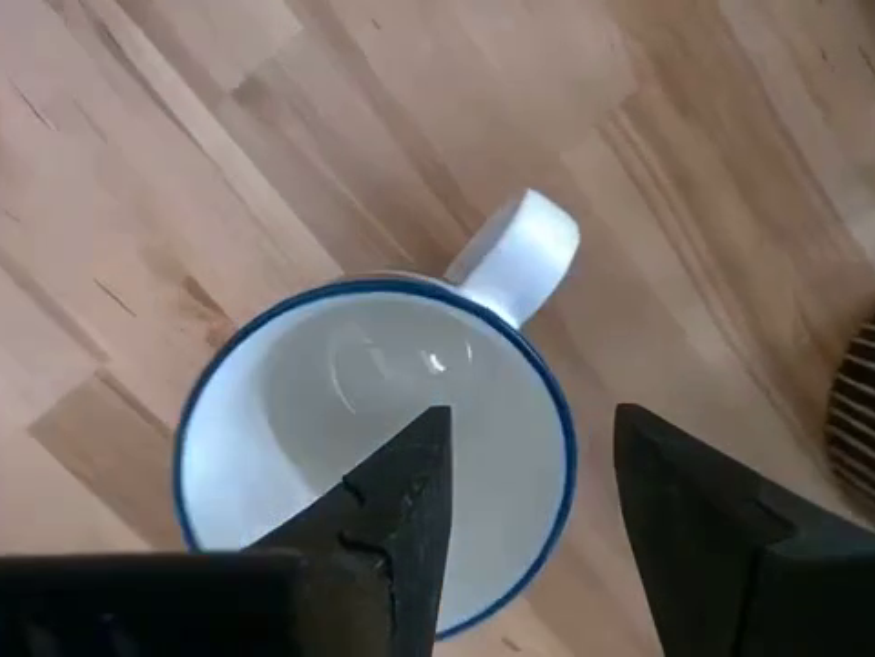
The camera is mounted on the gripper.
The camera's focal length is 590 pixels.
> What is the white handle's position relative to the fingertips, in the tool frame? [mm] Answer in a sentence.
The gripper-frame move from the fingertips to the white handle is 6 mm left, 23 mm up and 29 mm forward.
